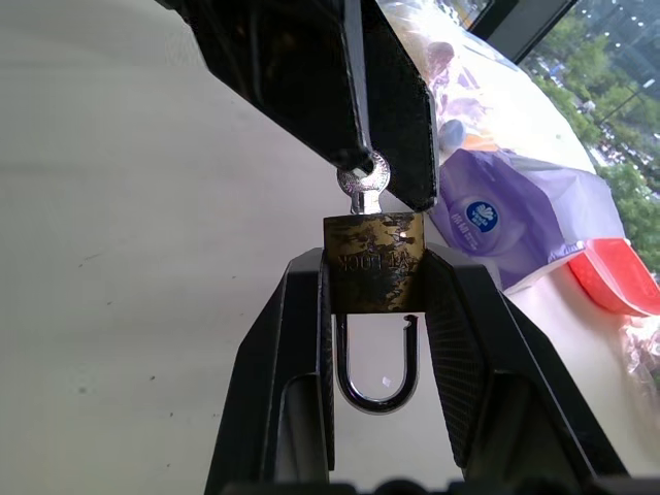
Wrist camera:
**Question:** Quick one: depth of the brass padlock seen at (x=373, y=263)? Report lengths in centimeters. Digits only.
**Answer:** 9.1

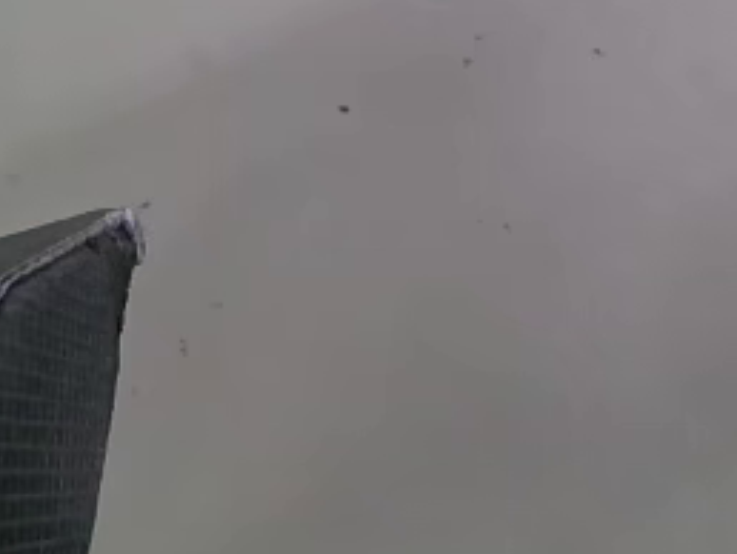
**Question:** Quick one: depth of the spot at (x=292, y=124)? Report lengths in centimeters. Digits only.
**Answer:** 16.5

